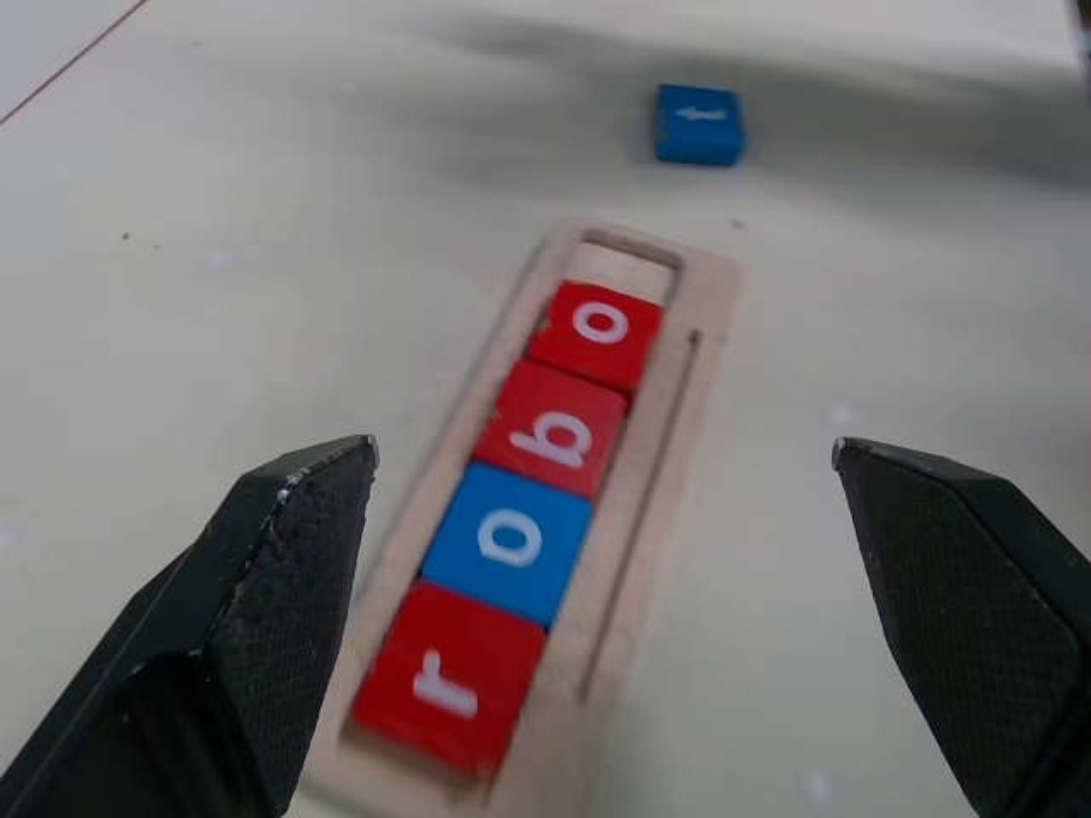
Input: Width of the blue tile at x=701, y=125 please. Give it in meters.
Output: ~0.032m
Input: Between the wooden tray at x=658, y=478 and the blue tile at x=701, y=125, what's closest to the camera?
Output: the wooden tray
